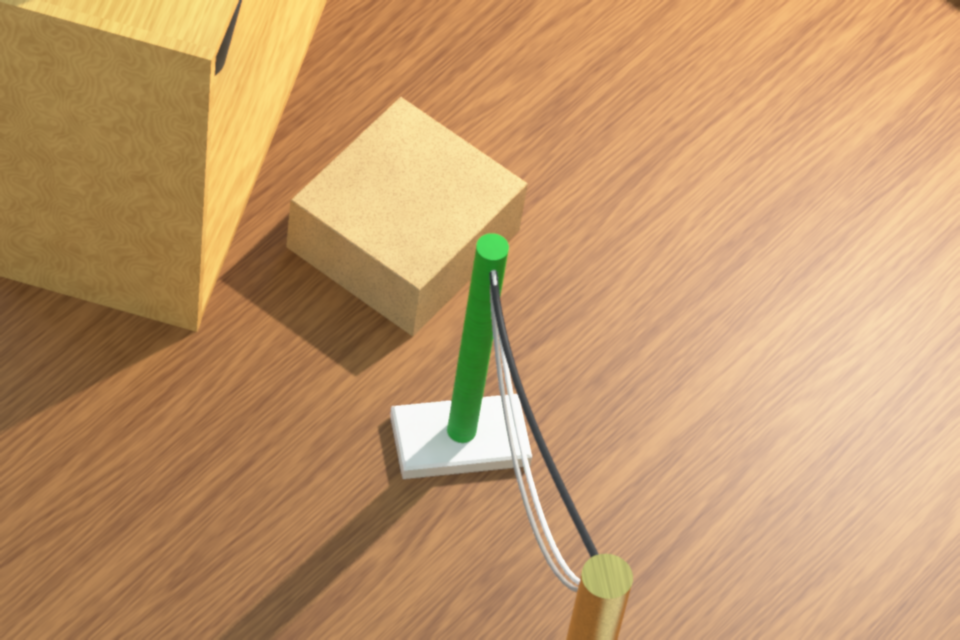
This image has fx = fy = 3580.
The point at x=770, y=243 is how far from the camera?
2.63 meters.
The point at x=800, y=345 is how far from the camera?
2.58 meters.
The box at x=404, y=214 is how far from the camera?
2.54 meters.
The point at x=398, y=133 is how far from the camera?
2.58 meters.
